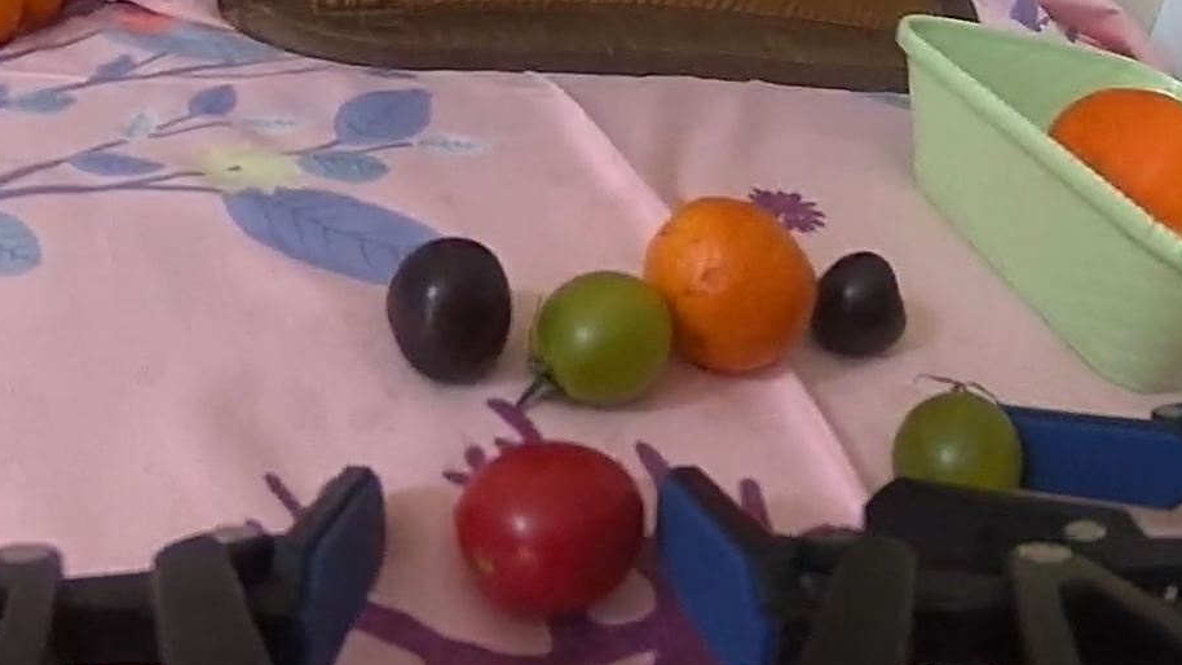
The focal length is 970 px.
Side to side, the width of the red tomato @ [551, 519] is about 30 millimeters.
From where the picture was taken, the red tomato @ [551, 519] is about 147 millimeters away.
The segment joining the light green basket @ [1161, 315] and the red tomato @ [551, 519] has a length of 181 millimeters.
